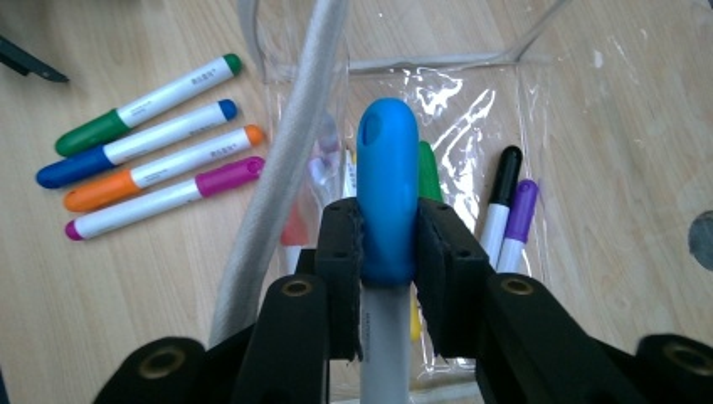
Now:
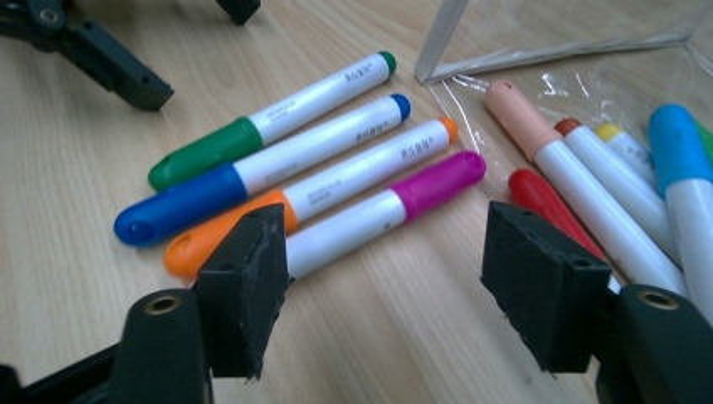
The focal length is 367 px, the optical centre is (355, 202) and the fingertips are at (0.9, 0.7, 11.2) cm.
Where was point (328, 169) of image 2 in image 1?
[163, 157]
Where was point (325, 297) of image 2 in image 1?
[154, 230]
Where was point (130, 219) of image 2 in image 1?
[42, 176]
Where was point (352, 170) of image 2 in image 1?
[175, 162]
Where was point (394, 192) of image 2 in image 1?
[194, 182]
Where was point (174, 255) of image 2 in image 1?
[68, 200]
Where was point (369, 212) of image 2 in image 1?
[176, 192]
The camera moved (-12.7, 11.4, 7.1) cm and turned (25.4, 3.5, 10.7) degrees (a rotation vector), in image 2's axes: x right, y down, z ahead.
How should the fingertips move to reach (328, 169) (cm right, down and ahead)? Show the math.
Match in image 1: (163, 157)
Lens distortion: small
Without the rotation = (163, 157) rotated by (-25.4, -3.5, -10.7) degrees = (129, 369)
Disparity in y = 369 - 169 = 200 px
Pixels from centre = 369 - 202 = 167 px
Depth = (focal length × move down - pixels from centre × move ahead) / disparity = (367 × 11.4 - 167 × 7.1) / 200 = (4183.8 - 1185.7) / 200 = 2998.1 / 200 = 15.0 cm
Right of the camera = (x - centre x) × depth / focal length = (328 - 355) × 15.0 / 367 = -1.1 cm
Down from the camera = (y - centre y) × depth / focal length = (169 - 202) × 15.0 / 367 = -1.3 cm
From the fingertips = (right, down, depth) - fingertips = (-1.1, -1.3, 15.0) - (0.9, 0.7, 11.2) = (-2.0, -2.0, 3.8) cm
If I closed now, would that point be between the fingertips? no
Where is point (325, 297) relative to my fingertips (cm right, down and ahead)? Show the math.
Match in image 1: (154, 230)
Lens distortion: small
Without the rotation = (154, 230) rotated by (-25.4, -3.5, -10.7) degrees = (112, 468)
Disparity in x = 112 - 325 = -213 px
Pixels from centre = 112 - 355 = -243 px
Depth = (focal length × move right - pixels from centre × move ahead) / disparity = (367 × (-12.7) - (-243) × 7.1) / (-213) = (-4660.9 - (-1725.3)) / (-213) = -2935.6 / (-213) = 13.8 cm
Right of the camera = (x - centre x) × depth / focal length = (325 - 355) × 13.8 / 367 = -1.1 cm
Down from the camera = (y - centre y) × depth / focal length = (297 - 202) × 13.8 / 367 = 3.6 cm
From the fingertips = (right, down, depth) - fingertips = (-1.1, 3.6, 13.8) - (0.9, 0.7, 11.2) = (-2.0, 2.9, 2.6) cm
If I closed now, would that point be between the fingertips? no
